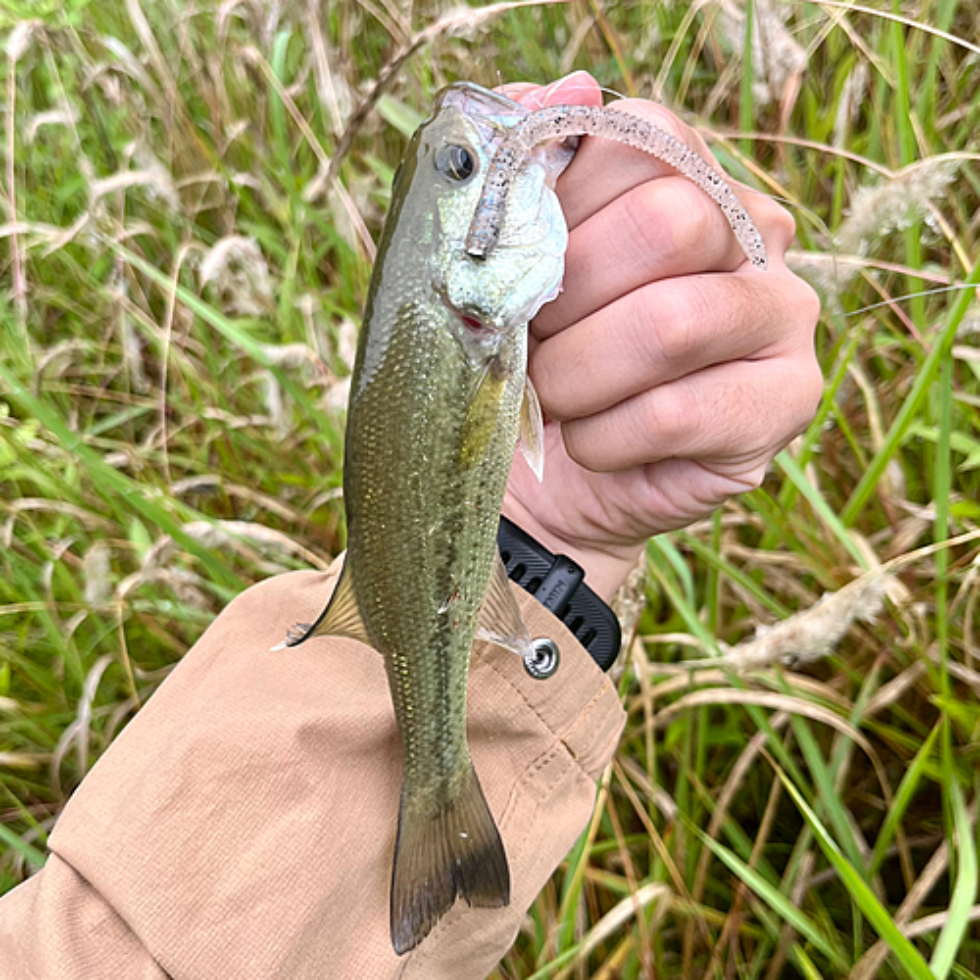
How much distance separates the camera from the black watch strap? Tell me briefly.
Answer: 0.329 m, roughly.
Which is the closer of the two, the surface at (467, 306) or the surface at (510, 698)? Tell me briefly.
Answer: The surface at (467, 306), it seems.
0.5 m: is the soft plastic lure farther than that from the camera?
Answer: No
